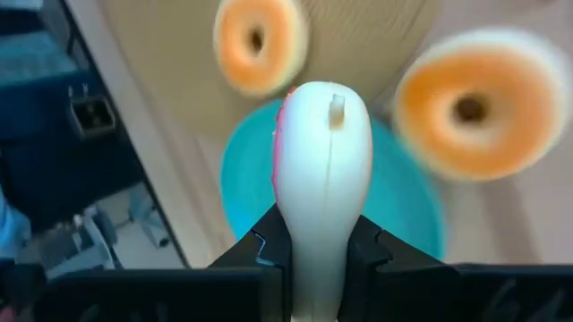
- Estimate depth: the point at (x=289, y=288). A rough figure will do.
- 7 cm
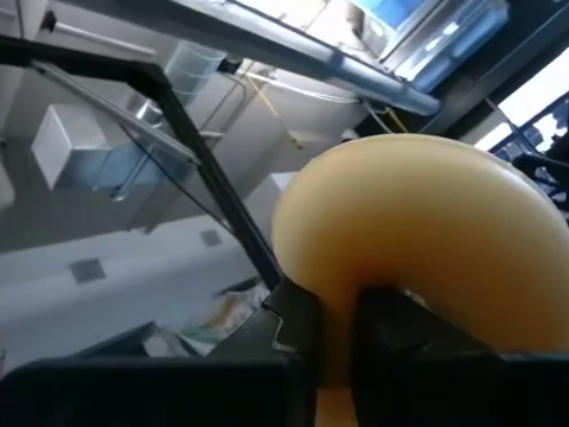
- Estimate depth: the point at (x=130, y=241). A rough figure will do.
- 418 cm
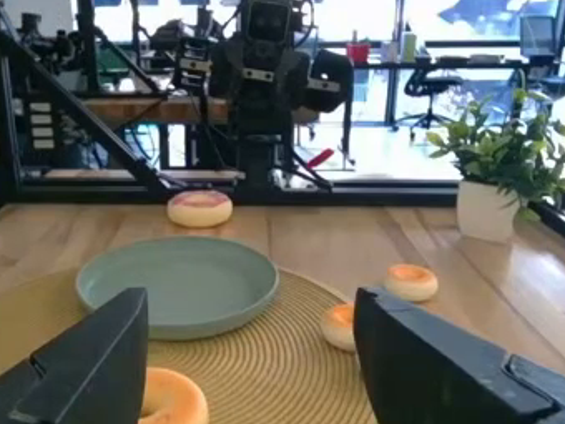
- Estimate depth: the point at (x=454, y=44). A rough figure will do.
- 453 cm
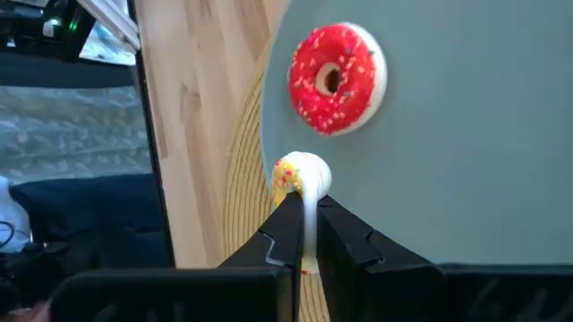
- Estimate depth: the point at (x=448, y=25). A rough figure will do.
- 11 cm
